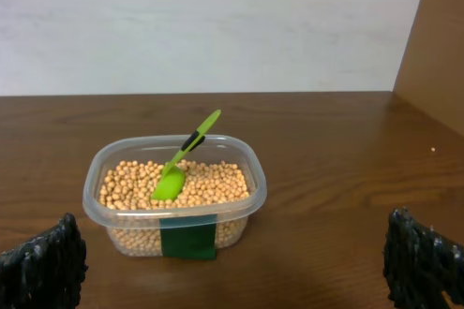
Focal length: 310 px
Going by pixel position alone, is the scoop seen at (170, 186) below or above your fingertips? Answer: above
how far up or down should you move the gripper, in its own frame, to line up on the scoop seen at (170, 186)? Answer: 0.098 metres down
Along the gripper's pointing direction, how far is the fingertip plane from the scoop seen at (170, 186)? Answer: approximately 0.183 metres
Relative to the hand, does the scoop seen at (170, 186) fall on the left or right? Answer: left
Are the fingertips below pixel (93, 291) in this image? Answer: no
